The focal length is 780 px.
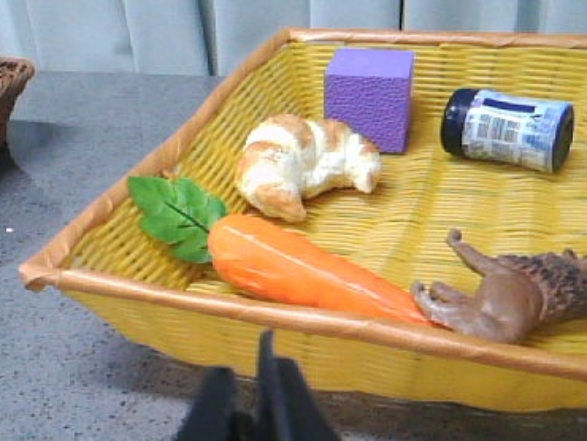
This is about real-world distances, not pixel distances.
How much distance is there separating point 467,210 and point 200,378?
22.7cm

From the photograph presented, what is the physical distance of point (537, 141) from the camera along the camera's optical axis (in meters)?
0.528

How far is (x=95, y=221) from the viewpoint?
0.404 m

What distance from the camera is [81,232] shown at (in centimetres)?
39.0

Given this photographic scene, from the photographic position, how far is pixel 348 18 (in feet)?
2.467

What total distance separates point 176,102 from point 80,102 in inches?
3.87

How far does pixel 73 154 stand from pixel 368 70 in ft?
0.835

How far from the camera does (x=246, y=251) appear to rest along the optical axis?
0.414 meters

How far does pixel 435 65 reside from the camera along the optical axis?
0.630 meters

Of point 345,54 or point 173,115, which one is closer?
point 345,54

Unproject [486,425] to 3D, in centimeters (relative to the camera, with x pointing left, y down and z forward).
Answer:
(-8.5, 9.2, 35.9)

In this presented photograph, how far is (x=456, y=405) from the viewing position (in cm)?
37.0

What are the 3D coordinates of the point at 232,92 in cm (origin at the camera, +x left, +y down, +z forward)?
(4.5, -9.3, 56.6)

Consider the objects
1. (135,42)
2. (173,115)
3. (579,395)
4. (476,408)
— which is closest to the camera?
(579,395)

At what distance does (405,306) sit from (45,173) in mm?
351

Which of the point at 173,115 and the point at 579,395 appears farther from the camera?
the point at 173,115

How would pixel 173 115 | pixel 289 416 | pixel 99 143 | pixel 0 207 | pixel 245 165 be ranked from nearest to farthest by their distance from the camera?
pixel 289 416
pixel 245 165
pixel 0 207
pixel 99 143
pixel 173 115

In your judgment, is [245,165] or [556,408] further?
[245,165]

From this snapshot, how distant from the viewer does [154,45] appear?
80.5 centimetres

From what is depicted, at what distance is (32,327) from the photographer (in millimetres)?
433

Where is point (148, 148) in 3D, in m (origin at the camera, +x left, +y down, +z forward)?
(0.122, -0.061, 0.650)

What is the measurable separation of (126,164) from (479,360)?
0.388 metres

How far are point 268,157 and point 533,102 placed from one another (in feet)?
0.606
